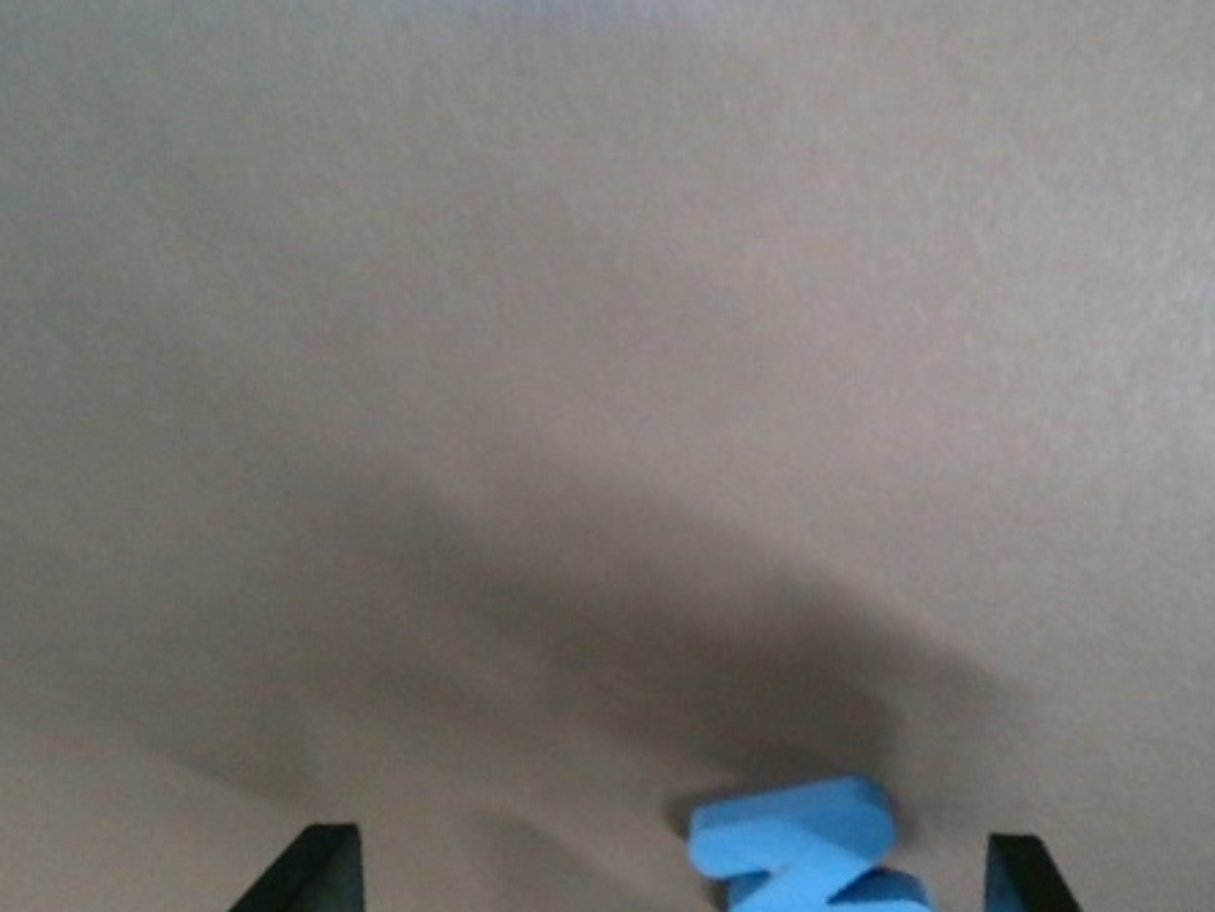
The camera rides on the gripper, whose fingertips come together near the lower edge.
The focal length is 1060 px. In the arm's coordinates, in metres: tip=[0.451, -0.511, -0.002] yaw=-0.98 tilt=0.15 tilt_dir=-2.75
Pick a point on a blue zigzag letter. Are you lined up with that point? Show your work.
Blue zigzag letter: pixel (815, 896)
Going straight down, the gripper lands at: (680, 856)
Gap right in the image ≈ 0.021 m
Gap up in the image ≈ -0.002 m
Image right, in the arm's axes = (cos(yaw), sin(yaw)) = (cos(-0.98), sin(-0.98)) = (0.557, -0.830)
Image up, in the arm's axes = (-sin(yaw), cos(yaw)) = (0.830, 0.557)
Move = gap right × image right + gap up × image up = 0.021 × (0.557, -0.830) + (-0.002) × (0.830, 0.557) = (0.010, -0.019) m
Target = tip + move = (0.451, -0.511) + (0.010, -0.019) = (0.461, -0.530) m
Distance to move = √(0.010² + (-0.019)²) = 0.021 m
Lined up (within 0.02 m)? 0.021 ≥ 0.02, so no
